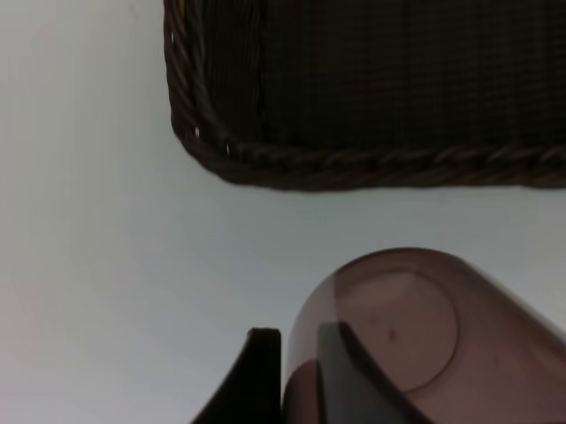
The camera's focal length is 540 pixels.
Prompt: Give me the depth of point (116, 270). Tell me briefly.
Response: Maybe 291 millimeters.

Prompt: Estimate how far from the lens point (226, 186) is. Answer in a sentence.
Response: It's roughly 298 millimeters from the lens.

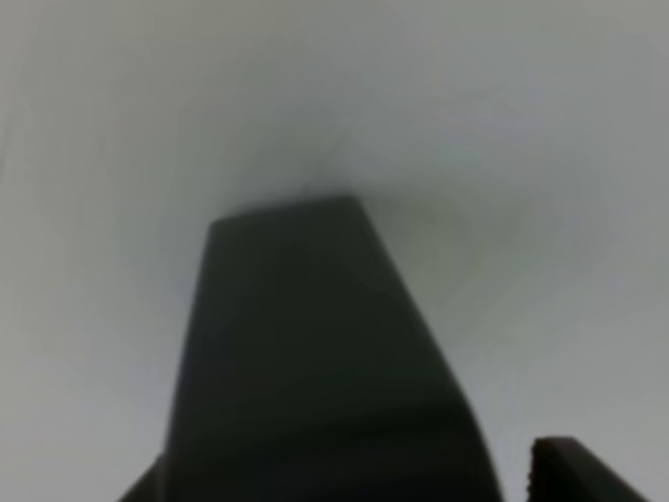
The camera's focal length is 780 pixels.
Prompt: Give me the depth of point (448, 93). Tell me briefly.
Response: Maybe 165 millimeters.

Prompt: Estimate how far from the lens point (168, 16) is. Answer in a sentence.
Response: It's roughly 155 millimeters from the lens.

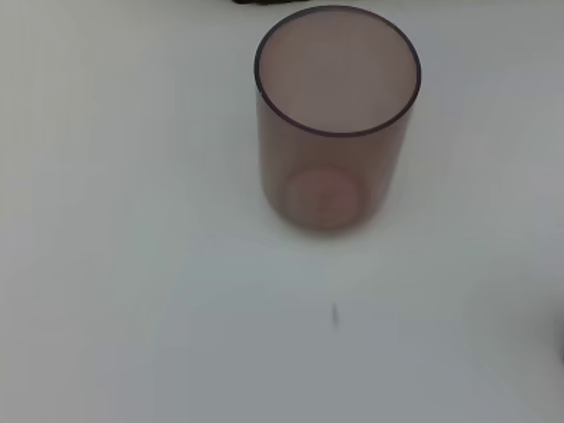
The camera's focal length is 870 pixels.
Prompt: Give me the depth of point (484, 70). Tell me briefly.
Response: Maybe 490 millimeters.

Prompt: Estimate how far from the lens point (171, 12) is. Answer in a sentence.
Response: It's roughly 505 millimeters from the lens.

